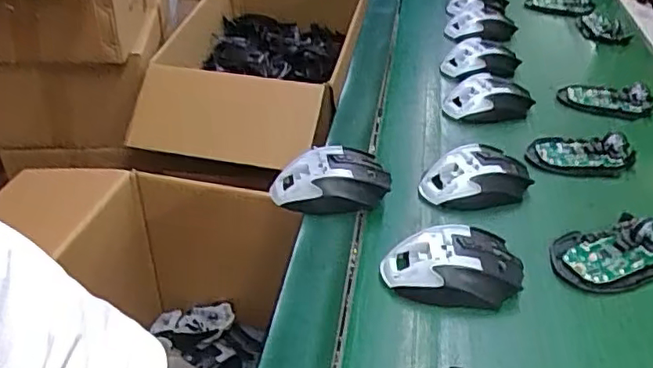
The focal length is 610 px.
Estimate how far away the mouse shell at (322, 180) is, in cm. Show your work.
Endpoints: (273, 181), (391, 181)
Physical size ~ 11.6 cm
Size in the image = 391 - 273 = 118 px
Depth = focal length * physical size / size in the image = 610 * 11.6 / 118 = 60.0 cm
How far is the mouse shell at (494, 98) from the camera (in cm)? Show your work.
Endpoints: (442, 101), (535, 101)
Physical size ~ 11.7 cm
Size in the image = 535 - 442 = 93 px
Depth = focal length * physical size / size in the image = 610 * 11.7 / 93 = 76.7 cm
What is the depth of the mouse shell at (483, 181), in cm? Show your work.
Endpoints: (417, 187), (529, 173)
Physical size ~ 11.5 cm
Size in the image = sqrt((529 - 417)**2 + (187 - 173)**2) = 113 px
Depth = focal length * physical size / size in the image = 610 * 11.5 / 113 = 62.1 cm
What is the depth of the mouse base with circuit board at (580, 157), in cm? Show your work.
Endpoints: (524, 154), (636, 154)
Physical size ~ 12.3 cm
Size in the image = 636 - 524 = 112 px
Depth = focal length * physical size / size in the image = 610 * 12.3 / 112 = 67.0 cm
